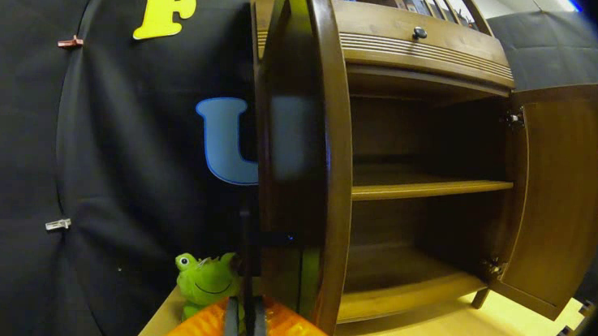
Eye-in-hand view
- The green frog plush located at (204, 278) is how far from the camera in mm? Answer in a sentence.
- It's about 477 mm away.
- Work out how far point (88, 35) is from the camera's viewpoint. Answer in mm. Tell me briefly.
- 615 mm or so.
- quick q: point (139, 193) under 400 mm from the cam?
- no
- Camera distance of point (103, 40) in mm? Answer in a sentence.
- Point (103, 40) sits about 643 mm away.
